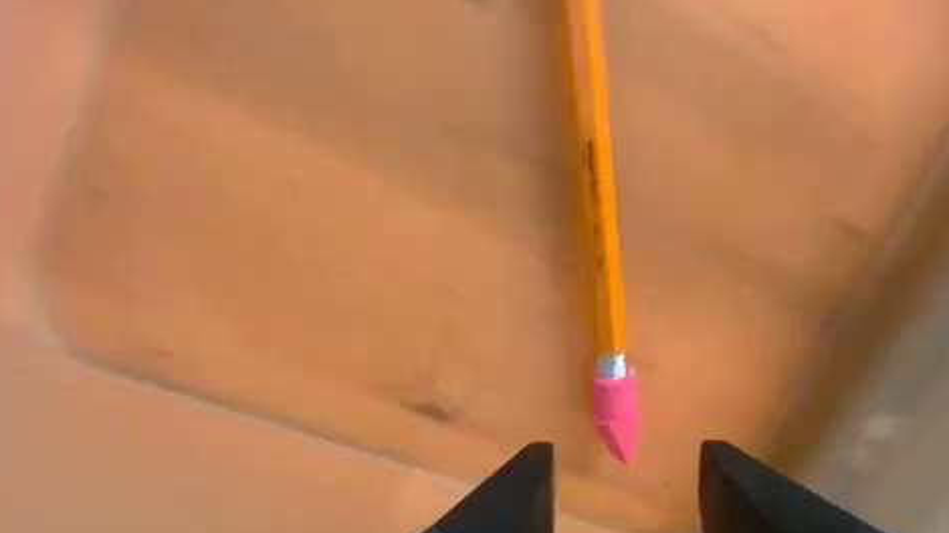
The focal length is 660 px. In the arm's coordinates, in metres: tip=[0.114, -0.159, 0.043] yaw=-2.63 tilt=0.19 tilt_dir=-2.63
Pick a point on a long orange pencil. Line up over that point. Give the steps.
Long orange pencil: pixel (616, 414)
Going straight down, the gripper lands at: (572, 348)
Error right in the image ≈ 0.010 m
Error up in the image ≈ -0.017 m
Image right, in the arm's axes = (cos(yaw), sin(yaw)) = (cos(-2.63), sin(-2.63)) = (-0.872, -0.490)
Image up, in the arm's axes = (-sin(yaw), cos(yaw)) = (0.490, -0.872)
Move = error right * image right + error up * image up = 0.010 * (-0.872, -0.490) + (-0.017) * (0.490, -0.872) = (-0.017, 0.010) m
Target = tip + move = (0.114, -0.159) + (-0.017, 0.010) = (0.097, -0.149) m
Distance to move = sqrt((-0.017)^2 + 0.010^2) = 0.01972 m
Lined up before the move (within 0.02 m)? 0.01972 < 0.02, so yes
